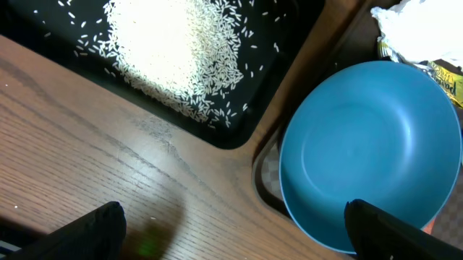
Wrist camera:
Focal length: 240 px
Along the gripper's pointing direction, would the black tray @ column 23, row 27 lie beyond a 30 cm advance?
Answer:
no
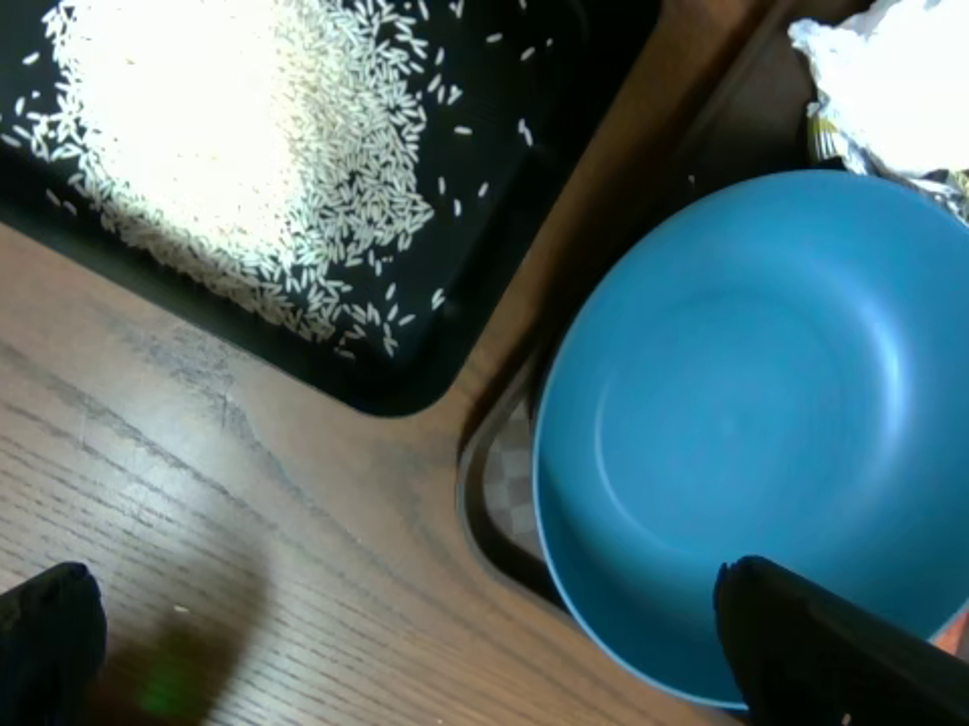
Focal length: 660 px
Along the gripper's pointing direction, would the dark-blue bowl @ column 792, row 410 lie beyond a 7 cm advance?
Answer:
yes
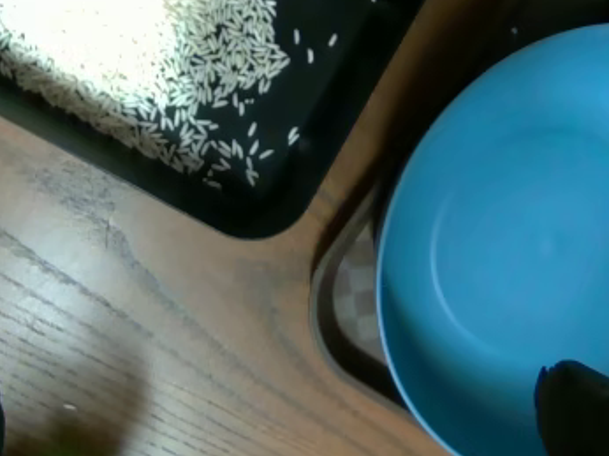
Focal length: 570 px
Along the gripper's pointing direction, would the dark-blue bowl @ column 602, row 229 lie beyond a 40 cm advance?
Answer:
no
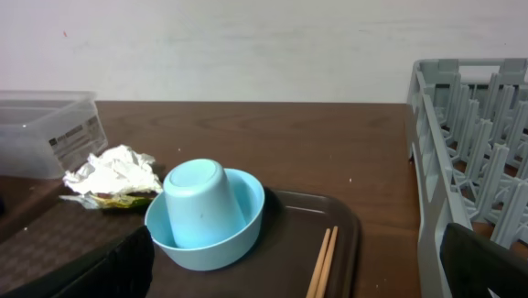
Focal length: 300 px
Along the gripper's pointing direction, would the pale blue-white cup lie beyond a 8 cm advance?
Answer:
yes
